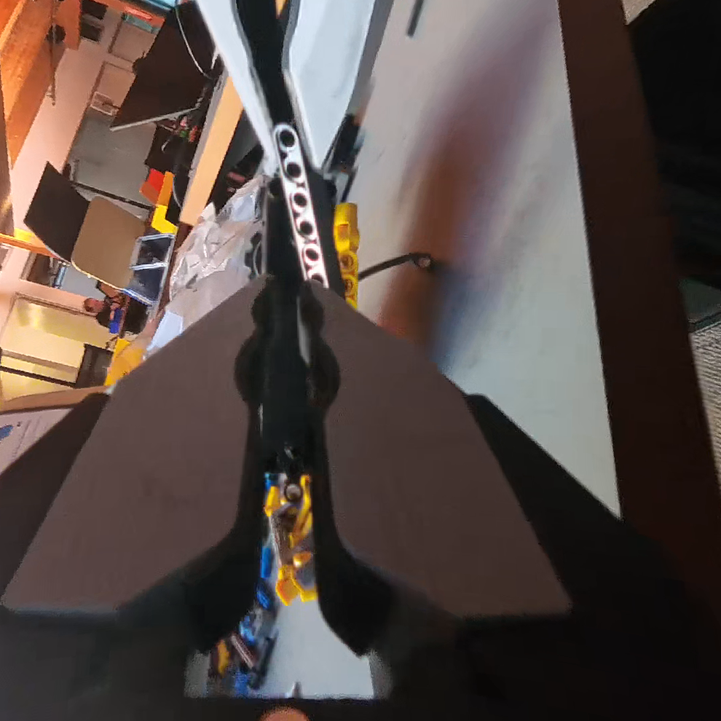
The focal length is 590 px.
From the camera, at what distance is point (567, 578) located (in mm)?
72

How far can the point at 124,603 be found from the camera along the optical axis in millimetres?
63

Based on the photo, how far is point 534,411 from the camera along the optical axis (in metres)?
0.167

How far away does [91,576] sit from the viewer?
6.5 cm

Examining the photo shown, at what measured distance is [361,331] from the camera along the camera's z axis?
112 millimetres

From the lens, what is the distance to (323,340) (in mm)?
108

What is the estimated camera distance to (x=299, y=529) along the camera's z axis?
195 millimetres

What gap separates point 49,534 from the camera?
69 millimetres

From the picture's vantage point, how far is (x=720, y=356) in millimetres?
907
